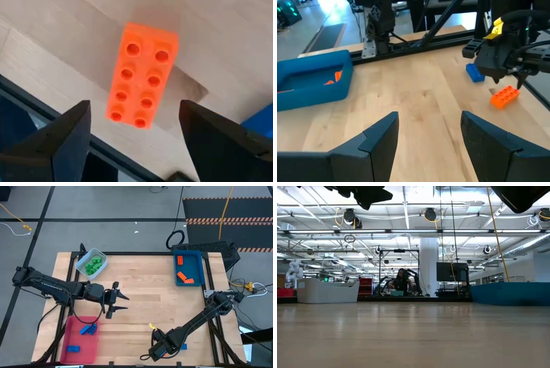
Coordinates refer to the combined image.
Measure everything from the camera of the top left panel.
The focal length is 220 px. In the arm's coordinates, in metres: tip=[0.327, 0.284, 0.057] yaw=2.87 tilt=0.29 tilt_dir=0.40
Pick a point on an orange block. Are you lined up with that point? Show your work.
Orange block: at (141, 75)
Going straight down, the gripper lands at: (143, 73)
Error right in the picture ≈ -0.001 m
Error up in the picture ≈ -0.002 m
Picture right, in the arm's axes = (cos(yaw), sin(yaw)) = (cos(2.87), sin(2.87)) = (-0.963, 0.268)
Picture up, in the arm's axes = (-sin(yaw), cos(yaw)) = (-0.268, -0.963)
Move = error right * picture right + error up * picture up = -0.001 * (-0.963, 0.268) + (-0.002) * (-0.268, -0.963) = (0.001, 0.002) m
New position = tip + move = (0.327, 0.284) + (0.001, 0.002) = (0.328, 0.286) m
Length of the move = sqrt(0.001^2 + 0.002^2) = 0.002 m
Lined up (within 0.02 m)? 0.002 < 0.02, so yes
